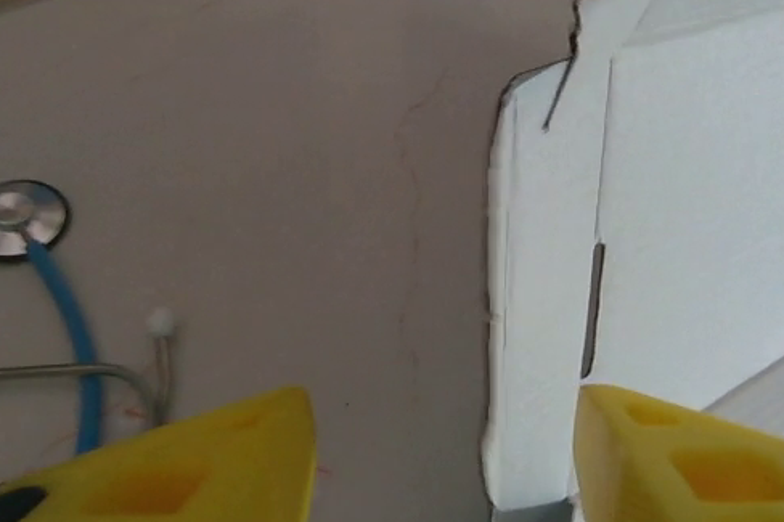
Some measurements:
1. Give the distance from the end effector fingertips to the thin card paper box at pixel x=738, y=132.
1. 4.0 inches 2. 2.0 inches
1
2. How far in front of the end effector tip, along its axis, is the stethoscope at pixel x=12, y=224?
1. 12.2 inches 2. 19.5 inches 3. 7.7 inches 4. 31.1 inches
3
3. State the distance between the gripper fingertips and the blue tube at pixel x=90, y=392.
1. 8.8 inches 2. 5.6 inches
1
